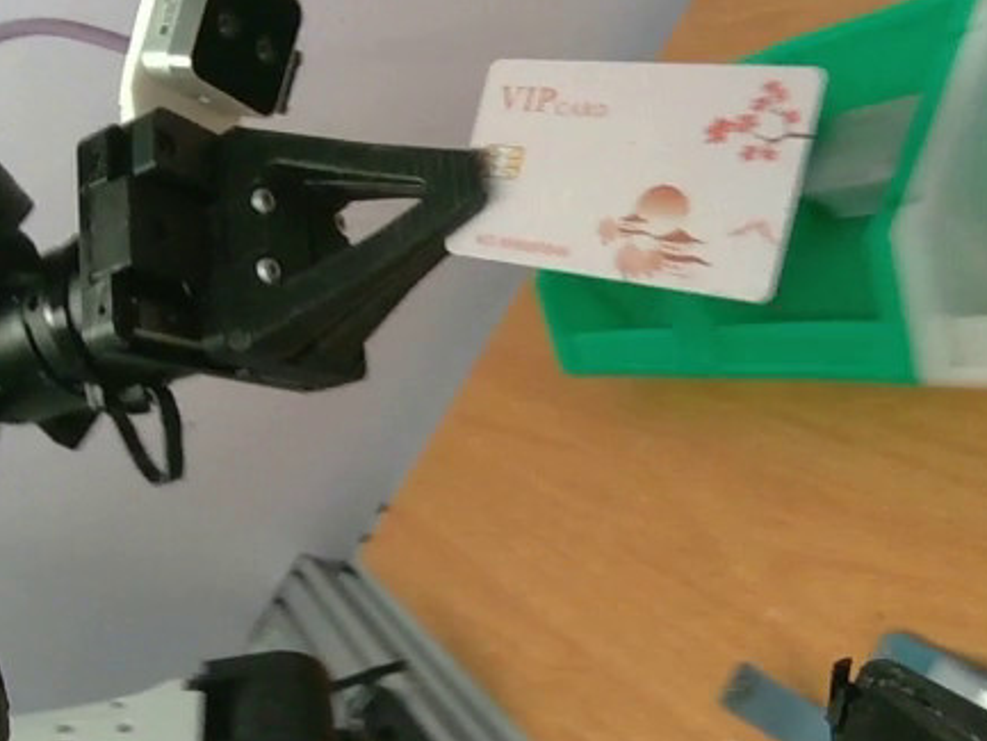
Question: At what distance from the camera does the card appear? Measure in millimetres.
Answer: 216 millimetres

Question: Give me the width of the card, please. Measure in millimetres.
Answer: 54 millimetres

